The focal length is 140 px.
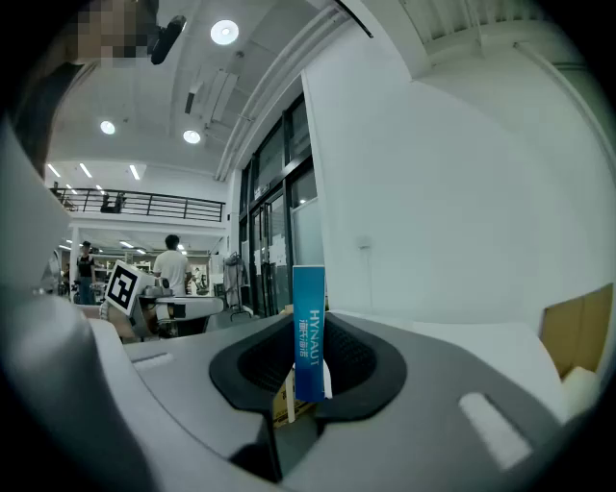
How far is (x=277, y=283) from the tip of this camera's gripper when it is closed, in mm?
2533

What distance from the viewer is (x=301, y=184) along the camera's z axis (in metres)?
2.29

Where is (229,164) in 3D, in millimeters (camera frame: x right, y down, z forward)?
(-3024, -3039, 4793)

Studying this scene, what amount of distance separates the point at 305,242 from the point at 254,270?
1.96 meters

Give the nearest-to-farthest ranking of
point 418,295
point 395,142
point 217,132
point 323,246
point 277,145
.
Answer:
point 418,295
point 395,142
point 323,246
point 277,145
point 217,132

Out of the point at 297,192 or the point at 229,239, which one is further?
the point at 229,239

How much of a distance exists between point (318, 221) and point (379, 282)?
1.19 meters

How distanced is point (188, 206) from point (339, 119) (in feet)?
19.15

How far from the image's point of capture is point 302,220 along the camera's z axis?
214.7 cm

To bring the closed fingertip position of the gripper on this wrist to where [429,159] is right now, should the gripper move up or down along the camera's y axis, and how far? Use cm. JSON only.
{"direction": "up", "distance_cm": 56.1}

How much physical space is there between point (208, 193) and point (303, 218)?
5147 millimetres

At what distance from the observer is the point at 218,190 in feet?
17.24

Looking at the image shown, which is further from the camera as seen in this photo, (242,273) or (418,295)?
(242,273)

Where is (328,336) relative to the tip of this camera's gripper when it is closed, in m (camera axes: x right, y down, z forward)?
(0.022, 0.014, -0.014)

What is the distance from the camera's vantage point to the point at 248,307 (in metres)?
3.50

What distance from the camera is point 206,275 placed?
4692 millimetres

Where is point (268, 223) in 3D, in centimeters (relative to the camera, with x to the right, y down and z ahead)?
(-83.5, -41.8, 295.5)

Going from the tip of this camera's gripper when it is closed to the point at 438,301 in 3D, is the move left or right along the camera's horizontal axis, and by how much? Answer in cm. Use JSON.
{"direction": "right", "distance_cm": 72.2}

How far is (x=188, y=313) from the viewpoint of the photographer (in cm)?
16.4

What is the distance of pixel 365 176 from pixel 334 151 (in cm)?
48.2

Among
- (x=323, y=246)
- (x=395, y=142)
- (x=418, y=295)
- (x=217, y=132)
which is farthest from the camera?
(x=217, y=132)

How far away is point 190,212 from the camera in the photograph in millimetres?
4429

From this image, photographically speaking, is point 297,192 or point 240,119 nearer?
point 297,192

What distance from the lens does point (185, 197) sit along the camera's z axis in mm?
4428

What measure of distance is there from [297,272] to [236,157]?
6.09 meters

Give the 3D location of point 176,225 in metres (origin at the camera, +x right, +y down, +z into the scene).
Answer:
(-4.707, -0.645, 4.124)

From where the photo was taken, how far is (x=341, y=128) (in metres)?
1.19
